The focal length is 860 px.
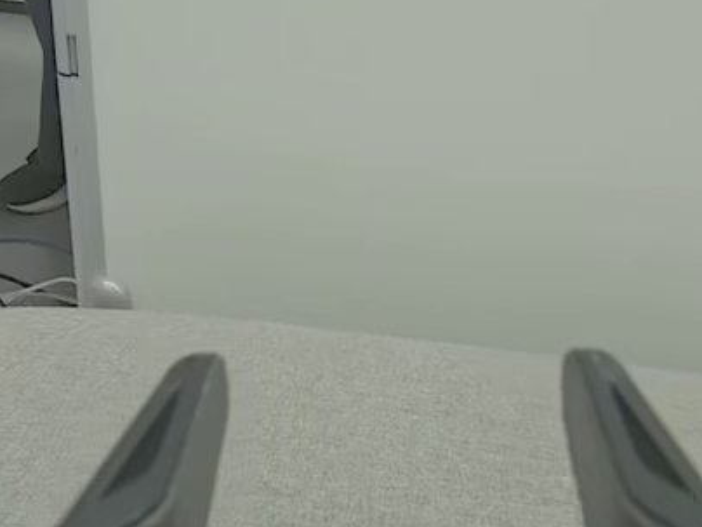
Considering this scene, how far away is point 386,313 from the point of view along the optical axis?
2.247 feet

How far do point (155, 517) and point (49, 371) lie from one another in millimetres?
343

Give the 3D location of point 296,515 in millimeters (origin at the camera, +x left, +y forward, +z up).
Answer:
(20, 311, -94)

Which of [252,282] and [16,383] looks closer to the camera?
[16,383]

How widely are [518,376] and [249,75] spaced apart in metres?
0.32

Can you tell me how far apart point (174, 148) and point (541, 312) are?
0.31 m

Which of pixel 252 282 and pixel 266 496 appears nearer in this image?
pixel 266 496

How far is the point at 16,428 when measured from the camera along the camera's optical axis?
1.166 ft

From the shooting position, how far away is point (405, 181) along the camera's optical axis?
63.6 centimetres

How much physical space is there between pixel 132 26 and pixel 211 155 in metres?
0.11

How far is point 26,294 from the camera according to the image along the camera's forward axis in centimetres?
111.4

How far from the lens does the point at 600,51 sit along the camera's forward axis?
0.57 m

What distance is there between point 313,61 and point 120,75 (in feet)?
0.48

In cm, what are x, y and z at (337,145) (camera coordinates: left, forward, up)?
(0.9, 63.4, 8.7)

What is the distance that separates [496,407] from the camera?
1.276ft

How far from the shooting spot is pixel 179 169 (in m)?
0.66

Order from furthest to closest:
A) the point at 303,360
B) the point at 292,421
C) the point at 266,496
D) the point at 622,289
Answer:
the point at 622,289 > the point at 303,360 > the point at 292,421 > the point at 266,496

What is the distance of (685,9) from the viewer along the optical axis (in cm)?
55.3

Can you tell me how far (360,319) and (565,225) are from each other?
0.18m

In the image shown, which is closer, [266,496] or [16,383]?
[266,496]

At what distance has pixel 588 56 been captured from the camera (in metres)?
0.58

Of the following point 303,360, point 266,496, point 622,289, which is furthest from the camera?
point 622,289

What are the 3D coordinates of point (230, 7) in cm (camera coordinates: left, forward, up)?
(8.4, 60.6, 17.8)
